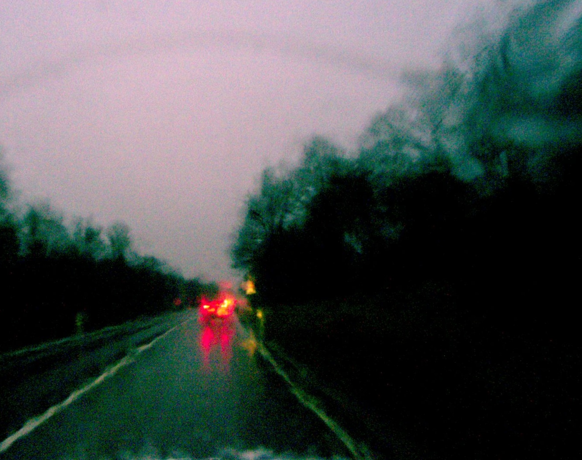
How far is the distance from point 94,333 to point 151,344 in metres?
7.88

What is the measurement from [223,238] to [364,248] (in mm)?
11461

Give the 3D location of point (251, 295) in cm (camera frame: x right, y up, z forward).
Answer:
(-330, -542, 3516)

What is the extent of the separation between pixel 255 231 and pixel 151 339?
843 inches

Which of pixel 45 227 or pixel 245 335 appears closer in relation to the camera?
pixel 245 335

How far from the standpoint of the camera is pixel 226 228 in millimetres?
35342

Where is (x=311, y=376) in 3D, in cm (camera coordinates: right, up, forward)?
(42, -283, 816)

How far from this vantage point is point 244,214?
116 feet

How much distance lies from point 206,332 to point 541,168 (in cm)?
1969

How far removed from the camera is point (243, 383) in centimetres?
3338

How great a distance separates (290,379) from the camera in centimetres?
777

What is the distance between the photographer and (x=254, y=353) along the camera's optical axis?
34.3m

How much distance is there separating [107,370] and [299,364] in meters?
4.44

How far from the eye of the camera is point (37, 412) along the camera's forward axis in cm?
483

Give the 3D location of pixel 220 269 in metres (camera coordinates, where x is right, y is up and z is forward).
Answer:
(-5.93, -3.16, 35.03)

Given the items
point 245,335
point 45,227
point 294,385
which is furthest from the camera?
point 45,227

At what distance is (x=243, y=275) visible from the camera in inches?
1388

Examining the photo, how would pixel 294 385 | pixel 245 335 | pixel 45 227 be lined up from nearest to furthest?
pixel 294 385, pixel 245 335, pixel 45 227

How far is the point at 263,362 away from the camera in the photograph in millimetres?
34083

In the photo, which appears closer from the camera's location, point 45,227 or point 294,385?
point 294,385

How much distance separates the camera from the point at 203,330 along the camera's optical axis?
25.0 m

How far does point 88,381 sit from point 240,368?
28.4 meters
